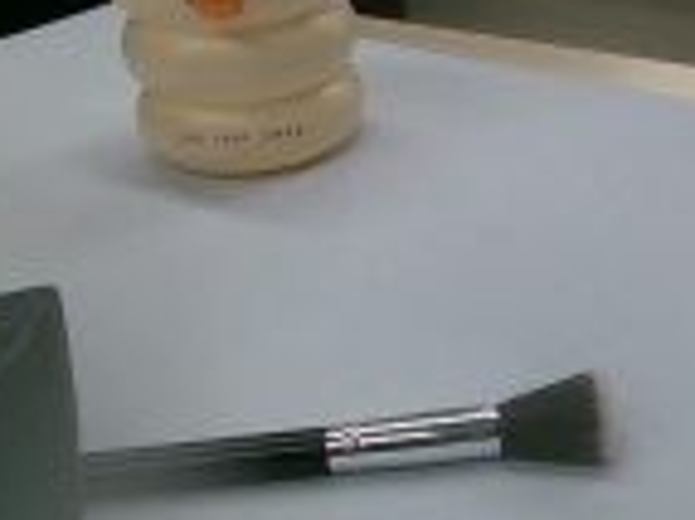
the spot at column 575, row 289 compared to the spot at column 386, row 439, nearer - the spot at column 386, row 439
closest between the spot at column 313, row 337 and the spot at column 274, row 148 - the spot at column 313, row 337
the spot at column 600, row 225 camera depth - 39 cm
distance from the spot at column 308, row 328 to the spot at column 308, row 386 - 3 cm
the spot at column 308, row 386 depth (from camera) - 32 cm
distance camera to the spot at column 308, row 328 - 35 cm
